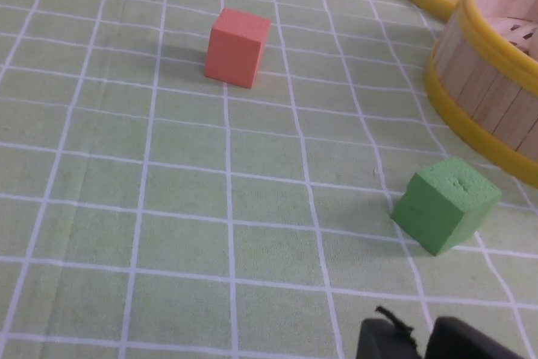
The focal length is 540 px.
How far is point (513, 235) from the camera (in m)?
0.332
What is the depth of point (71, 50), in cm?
39.6
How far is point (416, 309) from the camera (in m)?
0.280
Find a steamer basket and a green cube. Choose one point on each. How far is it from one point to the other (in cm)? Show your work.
Steamer basket: at (508, 104), depth ≈ 36.3 cm
Green cube: at (449, 199), depth ≈ 29.2 cm
Offset across the image ≈ 9.7 cm
Depth offset = 36.3 - 29.2 = 7.1 cm
Distance = √(offset across the image² + depth offset²) = √(9.7² + 7.1²) = 12.0 cm
